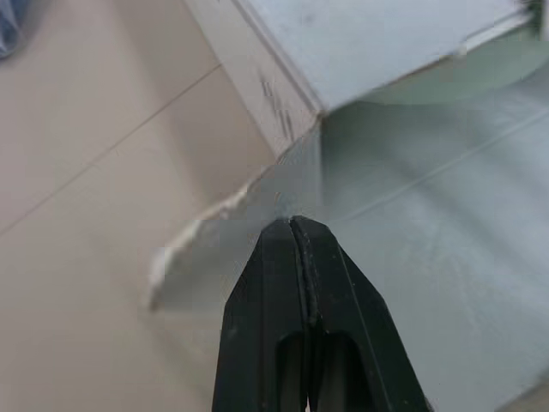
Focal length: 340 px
> Can you estimate how far pixel (171, 114) is from pixel (500, 181)? Report lengths in centimeters. Roughly is fine. Answer in JSON.
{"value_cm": 18}
> Work out whether pixel (148, 163) or pixel (338, 194) is the more distant one. Answer in JSON.
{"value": "pixel (148, 163)"}
> Say the depth of pixel (491, 209). Report lengths in centimeters. Roughly is fine. Answer in JSON.
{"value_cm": 15}
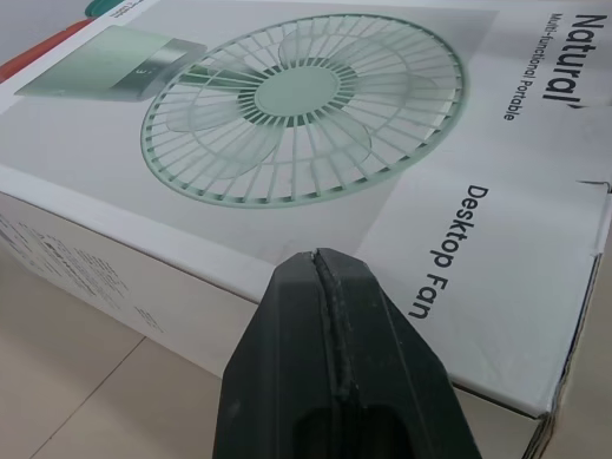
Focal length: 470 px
> Can you estimate how far pixel (272, 221) is from pixel (524, 266)? Report lengths in centimeters. Roughly is fine. Answer in JSON.
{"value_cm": 6}
> Work out whether pixel (272, 221) or pixel (524, 266) is the more distant one. Answer in JSON.
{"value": "pixel (272, 221)"}
> Say the depth of pixel (579, 172). Report lengths in centimeters. Roughly is fine. Answer in JSON.
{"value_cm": 11}
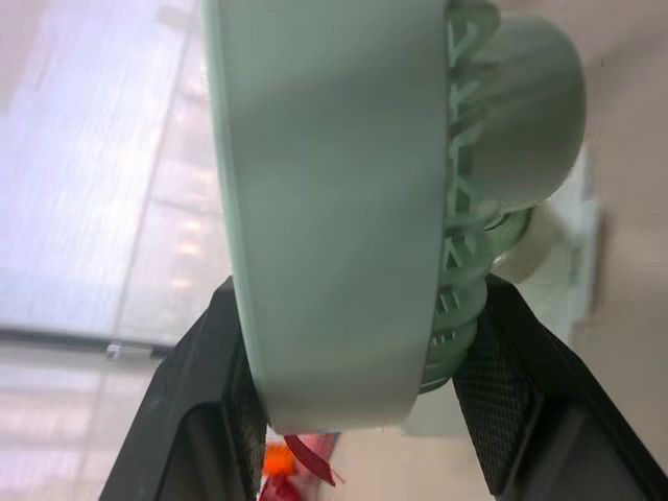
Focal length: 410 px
> Can you estimate how far pixel (288, 194) is from pixel (55, 133)? Report lengths in centimeters. Roughly is fine. Answer in JSON.
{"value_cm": 82}
> Work out whether pixel (114, 301) or pixel (368, 171) is the more distant one. Answer in JSON.
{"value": "pixel (114, 301)"}
> Say the depth of pixel (288, 194). Report lengths in centimeters. Roughly is fine. Answer in JSON.
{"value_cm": 6}
